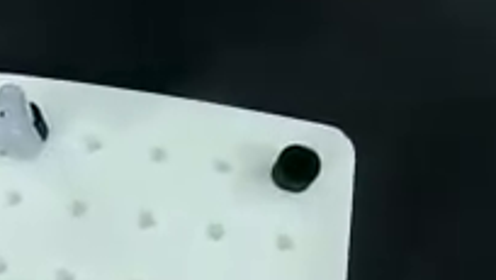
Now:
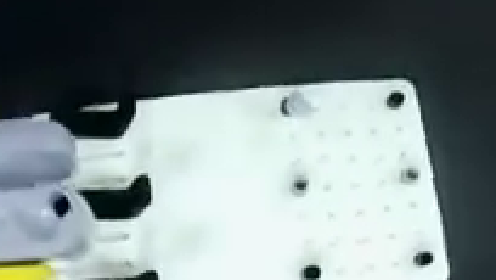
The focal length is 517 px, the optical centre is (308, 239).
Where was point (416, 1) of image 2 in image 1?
out of view
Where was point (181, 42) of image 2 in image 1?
out of view
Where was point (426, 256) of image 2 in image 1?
out of view
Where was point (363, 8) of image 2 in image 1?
out of view
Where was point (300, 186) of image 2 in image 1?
out of view
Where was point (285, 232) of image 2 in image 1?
out of view
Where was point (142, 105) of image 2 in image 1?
out of view
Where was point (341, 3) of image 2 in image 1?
out of view
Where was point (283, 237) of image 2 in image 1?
out of view
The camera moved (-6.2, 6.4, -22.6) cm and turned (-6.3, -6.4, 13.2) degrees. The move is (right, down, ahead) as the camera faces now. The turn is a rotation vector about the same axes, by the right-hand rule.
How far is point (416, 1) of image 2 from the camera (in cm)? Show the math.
Same point in image 1: out of view, so can't triangulate
Estimated depth ≈ 40.3 cm
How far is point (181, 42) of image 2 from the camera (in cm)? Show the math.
Same point in image 1: out of view, so can't triangulate
Estimated depth ≈ 37.2 cm
